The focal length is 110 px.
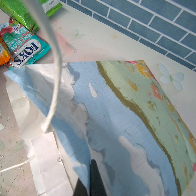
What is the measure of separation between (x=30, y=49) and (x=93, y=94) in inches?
10.03

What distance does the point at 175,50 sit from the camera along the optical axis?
469 mm

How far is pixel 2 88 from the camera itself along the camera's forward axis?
272 millimetres

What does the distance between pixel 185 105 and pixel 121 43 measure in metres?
0.30

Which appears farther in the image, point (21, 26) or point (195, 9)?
point (195, 9)

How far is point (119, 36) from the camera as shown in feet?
1.49

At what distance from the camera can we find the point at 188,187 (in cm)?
29.8

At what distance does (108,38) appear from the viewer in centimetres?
43.5

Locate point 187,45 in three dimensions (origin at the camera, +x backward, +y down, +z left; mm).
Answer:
(-440, -179, -321)

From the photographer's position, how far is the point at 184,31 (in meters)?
0.41

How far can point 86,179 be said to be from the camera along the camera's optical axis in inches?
2.60

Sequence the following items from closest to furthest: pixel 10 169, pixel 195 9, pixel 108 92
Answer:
pixel 108 92
pixel 10 169
pixel 195 9

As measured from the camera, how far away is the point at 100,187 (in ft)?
0.20

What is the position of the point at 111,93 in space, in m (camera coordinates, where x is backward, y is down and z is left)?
(-0.175, -0.005, -0.020)

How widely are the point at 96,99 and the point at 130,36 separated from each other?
427 millimetres

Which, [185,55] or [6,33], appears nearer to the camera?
[6,33]

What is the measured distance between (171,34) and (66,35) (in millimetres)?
374

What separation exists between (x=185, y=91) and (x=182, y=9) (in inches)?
9.60

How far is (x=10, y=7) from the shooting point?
293mm

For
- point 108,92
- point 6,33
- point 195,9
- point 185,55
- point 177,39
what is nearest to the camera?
point 108,92

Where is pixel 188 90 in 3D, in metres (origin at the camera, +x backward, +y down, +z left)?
(-0.434, -0.025, -0.327)

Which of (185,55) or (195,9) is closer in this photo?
(195,9)

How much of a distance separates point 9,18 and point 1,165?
1.161 ft
